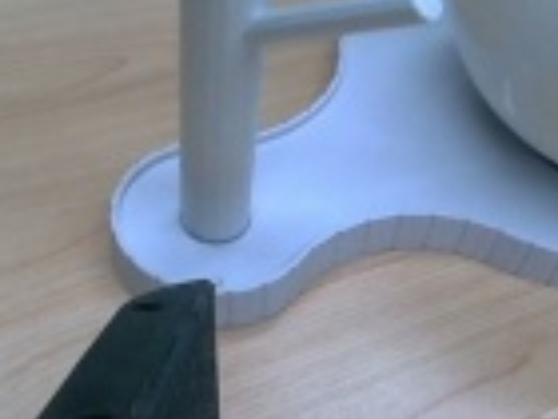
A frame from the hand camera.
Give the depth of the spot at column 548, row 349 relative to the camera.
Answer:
about 24.9cm
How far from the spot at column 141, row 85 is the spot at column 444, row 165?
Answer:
about 10.6cm
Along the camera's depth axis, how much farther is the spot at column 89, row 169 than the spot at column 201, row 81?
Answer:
about 7.0cm
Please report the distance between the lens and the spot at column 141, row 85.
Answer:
about 30.3cm
